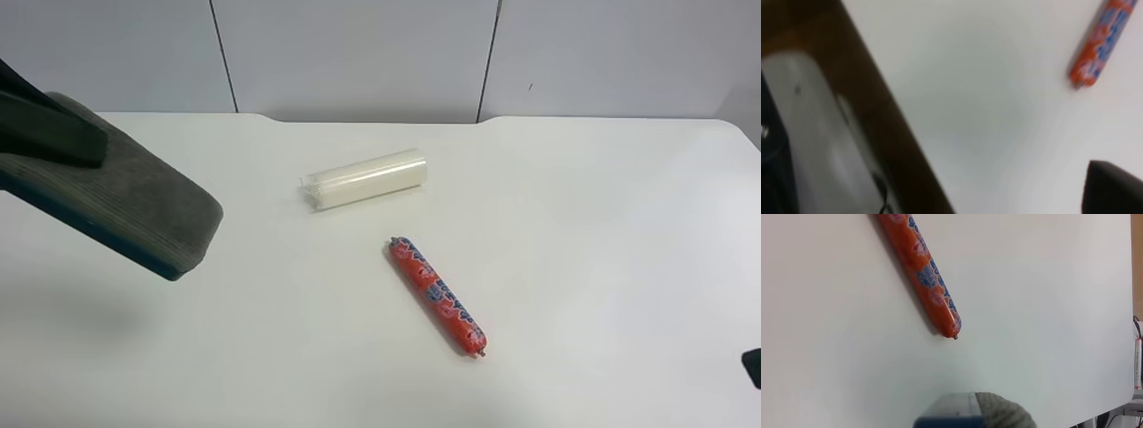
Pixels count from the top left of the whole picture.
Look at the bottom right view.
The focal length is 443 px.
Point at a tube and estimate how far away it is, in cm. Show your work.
Position in the image: (915, 262)
Edges: (906, 273), (933, 260)
Span in the image = √((933 - 906)² + (273 - 260)²) = 30 px
Physical span ≈ 3.1 cm
Depth = focal length × physical span / span in the image = 443 × 3.1 / 30 = 45.8 cm
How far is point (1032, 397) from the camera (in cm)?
64.5
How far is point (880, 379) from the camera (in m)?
0.45
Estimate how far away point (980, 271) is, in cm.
55.3
